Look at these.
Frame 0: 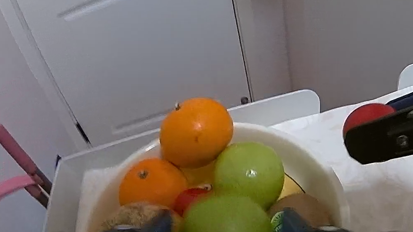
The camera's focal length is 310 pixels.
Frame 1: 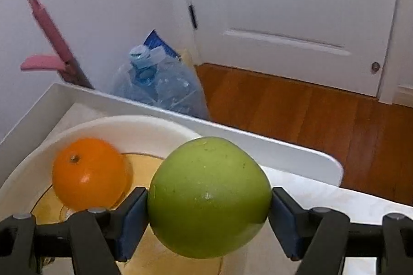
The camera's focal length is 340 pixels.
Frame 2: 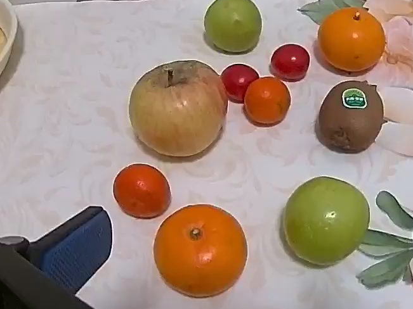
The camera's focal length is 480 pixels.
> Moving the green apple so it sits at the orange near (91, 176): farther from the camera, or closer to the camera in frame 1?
Farther.
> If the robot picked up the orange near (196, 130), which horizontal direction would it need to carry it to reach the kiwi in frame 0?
Right.
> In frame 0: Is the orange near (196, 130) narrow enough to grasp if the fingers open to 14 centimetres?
Yes.
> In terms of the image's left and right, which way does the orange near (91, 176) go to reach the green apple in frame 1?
Right.
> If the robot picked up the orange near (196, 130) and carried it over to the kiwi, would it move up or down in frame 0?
Down.
